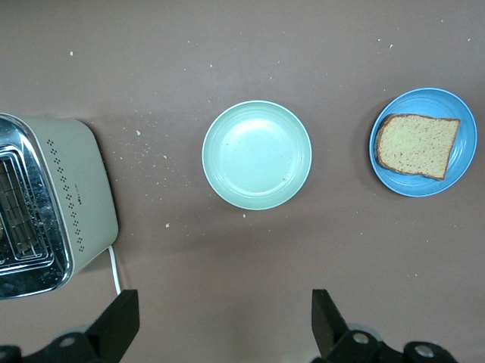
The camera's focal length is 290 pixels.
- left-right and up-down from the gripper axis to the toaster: Left by 0.238 metres, up by 0.002 metres
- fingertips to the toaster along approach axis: 0.223 metres
